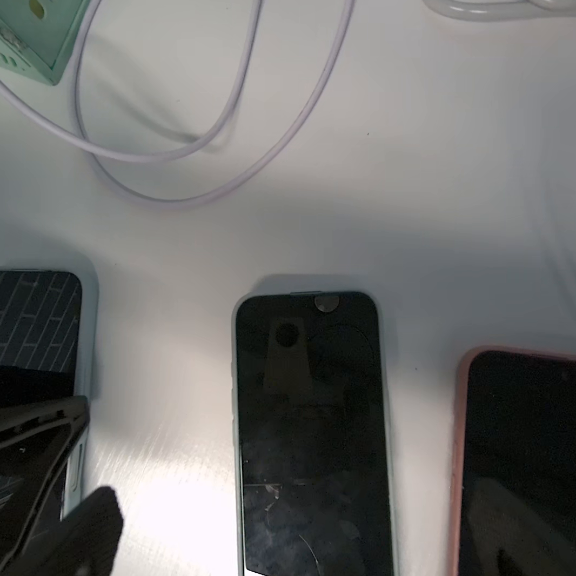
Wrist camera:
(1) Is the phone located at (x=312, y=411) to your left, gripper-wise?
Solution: no
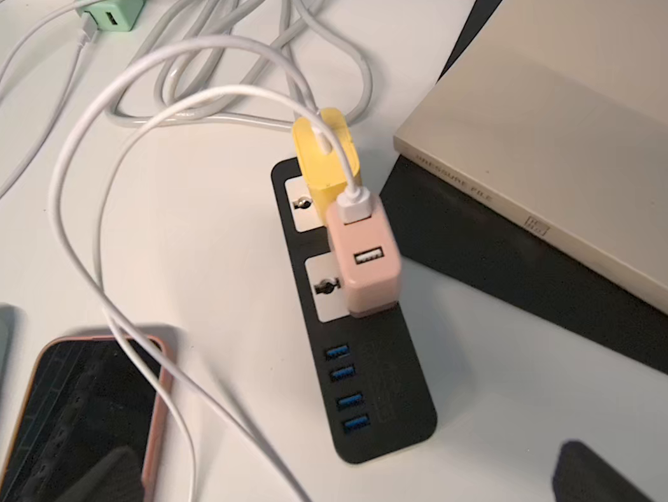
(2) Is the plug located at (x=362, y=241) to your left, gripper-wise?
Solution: no
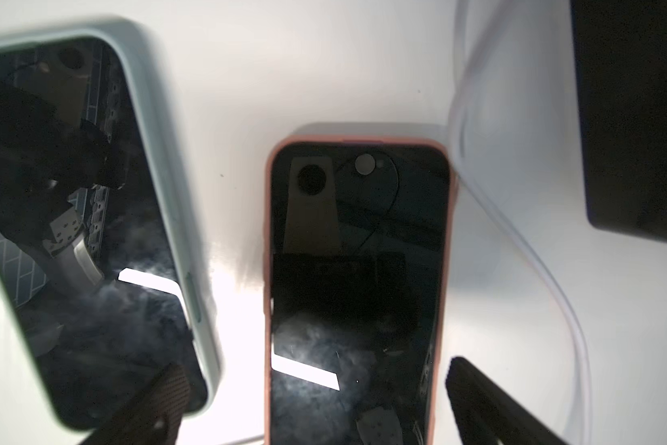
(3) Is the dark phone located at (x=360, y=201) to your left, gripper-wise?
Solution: no
